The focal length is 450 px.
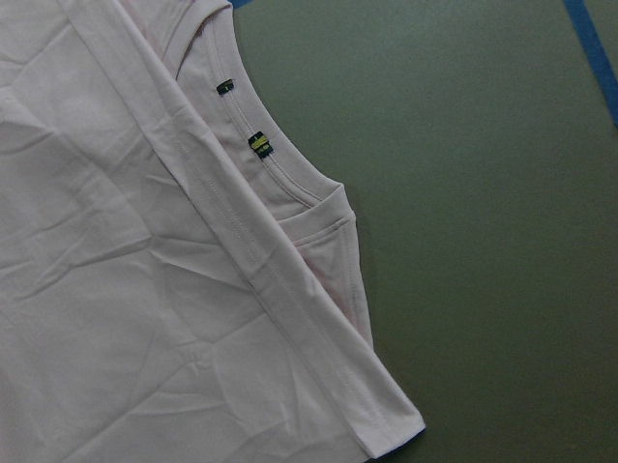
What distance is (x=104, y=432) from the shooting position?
329 mm

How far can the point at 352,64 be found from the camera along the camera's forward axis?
294 mm

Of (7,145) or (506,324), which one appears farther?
(7,145)

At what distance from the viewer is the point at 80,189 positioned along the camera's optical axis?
341 millimetres

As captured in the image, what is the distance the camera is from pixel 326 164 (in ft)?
0.973

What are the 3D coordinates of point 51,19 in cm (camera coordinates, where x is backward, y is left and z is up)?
(-35.5, 20.5, 16.9)

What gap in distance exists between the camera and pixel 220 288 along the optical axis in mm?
311

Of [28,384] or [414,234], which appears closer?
[414,234]

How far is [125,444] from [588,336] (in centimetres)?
31.6

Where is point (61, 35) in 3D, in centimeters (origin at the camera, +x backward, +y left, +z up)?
(-35.1, 19.5, 15.5)

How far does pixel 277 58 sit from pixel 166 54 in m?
0.084

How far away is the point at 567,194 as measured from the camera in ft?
0.852

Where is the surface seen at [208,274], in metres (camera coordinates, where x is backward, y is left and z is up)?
(-0.313, 0.070, -0.030)

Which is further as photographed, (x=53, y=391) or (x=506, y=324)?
(x=53, y=391)

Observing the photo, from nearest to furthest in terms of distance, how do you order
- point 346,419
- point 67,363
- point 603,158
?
point 603,158, point 346,419, point 67,363

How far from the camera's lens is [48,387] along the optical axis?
342 millimetres

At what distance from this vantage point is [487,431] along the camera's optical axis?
0.265 metres

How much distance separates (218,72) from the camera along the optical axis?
0.317 m

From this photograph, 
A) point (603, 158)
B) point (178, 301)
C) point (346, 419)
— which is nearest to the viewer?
point (603, 158)

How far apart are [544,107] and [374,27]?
0.385 ft

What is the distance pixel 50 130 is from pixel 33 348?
17.0 centimetres

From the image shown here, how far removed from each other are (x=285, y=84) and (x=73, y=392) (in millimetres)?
276

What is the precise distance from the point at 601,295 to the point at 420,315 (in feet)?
0.333
